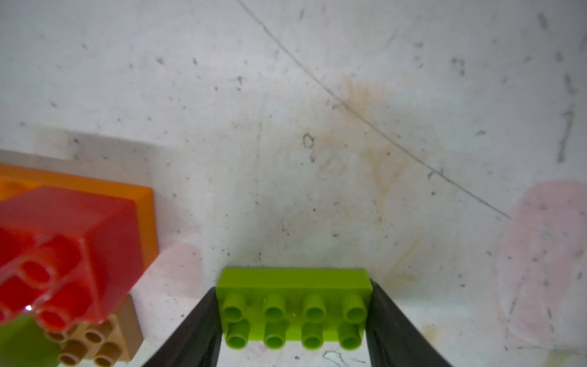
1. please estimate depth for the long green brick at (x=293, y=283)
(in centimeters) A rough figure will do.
About 8 cm
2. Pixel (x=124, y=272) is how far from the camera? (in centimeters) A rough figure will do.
About 7 cm
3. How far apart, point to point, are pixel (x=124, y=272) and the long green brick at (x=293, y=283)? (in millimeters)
About 61 mm
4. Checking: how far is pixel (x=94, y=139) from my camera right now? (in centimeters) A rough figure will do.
About 7 cm
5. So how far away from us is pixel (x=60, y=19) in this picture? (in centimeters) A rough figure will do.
About 6 cm
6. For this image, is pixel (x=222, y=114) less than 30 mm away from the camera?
No
